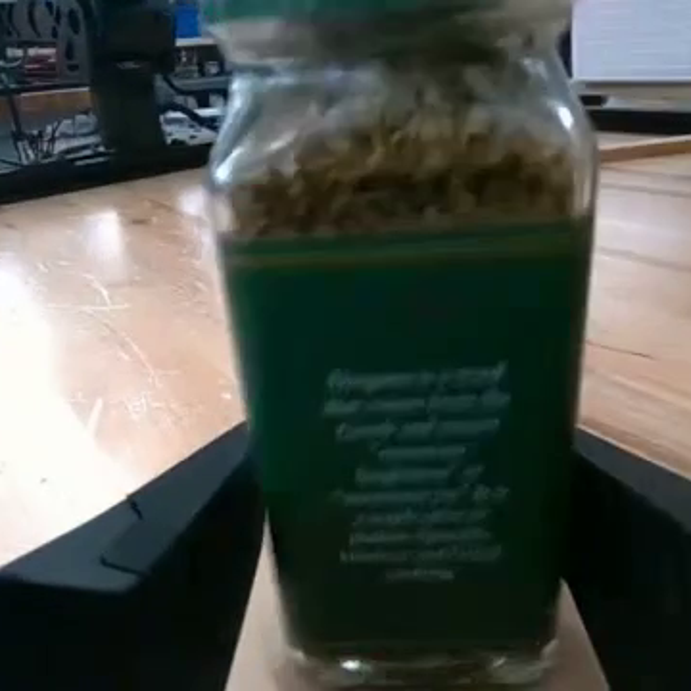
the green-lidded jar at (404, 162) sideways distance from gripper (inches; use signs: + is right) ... -0.2
